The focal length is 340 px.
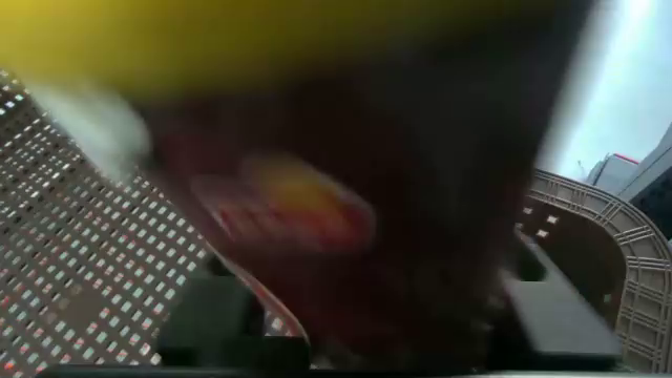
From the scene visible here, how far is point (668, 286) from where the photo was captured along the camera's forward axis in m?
0.14

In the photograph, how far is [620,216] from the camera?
0.16 meters

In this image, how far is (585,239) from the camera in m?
0.16

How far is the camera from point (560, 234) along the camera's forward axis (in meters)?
0.17

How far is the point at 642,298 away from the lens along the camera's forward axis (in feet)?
0.45

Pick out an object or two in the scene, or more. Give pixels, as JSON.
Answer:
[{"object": "chip can", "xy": [315, 210]}]

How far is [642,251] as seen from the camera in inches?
5.74

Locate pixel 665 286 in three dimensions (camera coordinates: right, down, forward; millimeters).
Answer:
(133, 37, 137)

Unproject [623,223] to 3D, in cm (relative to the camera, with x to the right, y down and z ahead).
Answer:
(13.1, 1.3, 15.4)

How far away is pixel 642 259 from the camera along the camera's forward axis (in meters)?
0.14

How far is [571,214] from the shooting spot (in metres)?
0.16
